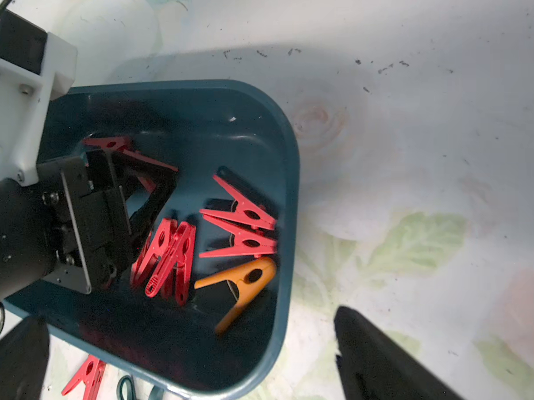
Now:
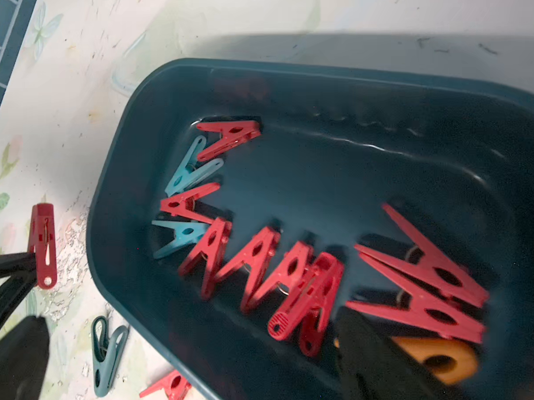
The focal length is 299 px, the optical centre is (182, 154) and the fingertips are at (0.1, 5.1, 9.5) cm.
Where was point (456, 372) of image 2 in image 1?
[263, 278]
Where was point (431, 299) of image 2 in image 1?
[245, 233]
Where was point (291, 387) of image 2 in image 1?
[174, 334]
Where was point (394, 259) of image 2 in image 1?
[224, 212]
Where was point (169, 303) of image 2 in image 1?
[72, 300]
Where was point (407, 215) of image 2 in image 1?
[228, 179]
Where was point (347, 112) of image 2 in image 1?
[185, 114]
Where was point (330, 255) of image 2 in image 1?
[185, 222]
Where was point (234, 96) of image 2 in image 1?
[104, 114]
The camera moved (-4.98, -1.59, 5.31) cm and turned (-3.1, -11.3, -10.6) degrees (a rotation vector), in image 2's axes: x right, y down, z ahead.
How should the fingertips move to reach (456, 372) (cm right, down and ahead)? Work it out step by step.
In image 1: (263, 278)
Lens distortion: small
With the camera's turn undone = (263, 278) rotated by (3.1, 11.3, 10.6) degrees = (303, 286)
Shift in x = 303 - 456 = -153 px
Pixels from centre = 303 - 182 = 121 px
Depth = (focal length * move right - pixels from centre * move ahead) / shift = (299 * (-4.98) - 121 * 5.31) / (-153) = (-1489.02 - 642.51) / (-153) = -2131.53 / (-153) = 13.9 cm
Right of the camera ~ 12.8 cm
Down from the camera ~ 9.5 cm
From the fingertips = (right, down, depth) - fingertips = (12.8, 9.5, 13.9) - (0.1, 5.1, 9.5) = (12.7, 4.4, 4.4) cm
Between the fingers? no
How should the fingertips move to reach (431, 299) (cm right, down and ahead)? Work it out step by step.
In image 1: (245, 233)
Lens distortion: small
With the camera's turn undone = (245, 233) rotated by (3.1, 11.3, 10.6) degrees = (293, 236)
Shift in x = 293 - 431 = -138 px
Pixels from centre = 293 - 182 = 111 px
Depth = (focal length * move right - pixels from centre * move ahead) / shift = (299 * (-4.98) - 111 * 5.31) / (-138) = (-1489.02 - 589.41) / (-138) = -2078.43 / (-138) = 15.1 cm
Right of the camera ~ 12.6 cm
Down from the camera ~ 6.8 cm
From the fingertips = (right, down, depth) - fingertips = (12.6, 6.8, 15.1) - (0.1, 5.1, 9.5) = (12.5, 1.7, 5.6) cm
Between the fingers? no
